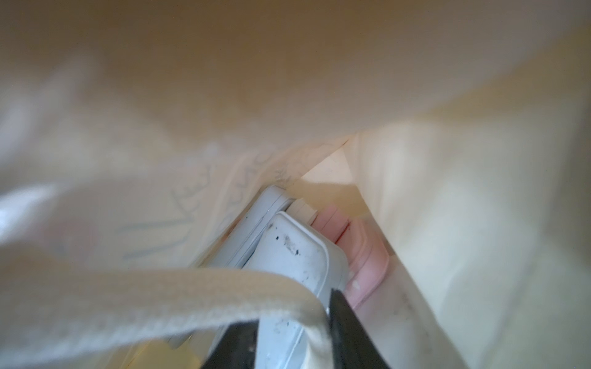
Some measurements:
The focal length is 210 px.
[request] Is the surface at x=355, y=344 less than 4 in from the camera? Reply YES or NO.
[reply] YES
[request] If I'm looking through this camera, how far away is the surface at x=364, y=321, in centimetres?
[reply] Maybe 16.2 cm.
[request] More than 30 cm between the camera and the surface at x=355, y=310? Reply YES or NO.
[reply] NO
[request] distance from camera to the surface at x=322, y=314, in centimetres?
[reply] The camera is 8.3 cm from the surface at x=322, y=314.
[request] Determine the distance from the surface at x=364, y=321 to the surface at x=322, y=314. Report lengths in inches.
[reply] Straight line: 4.1 in.
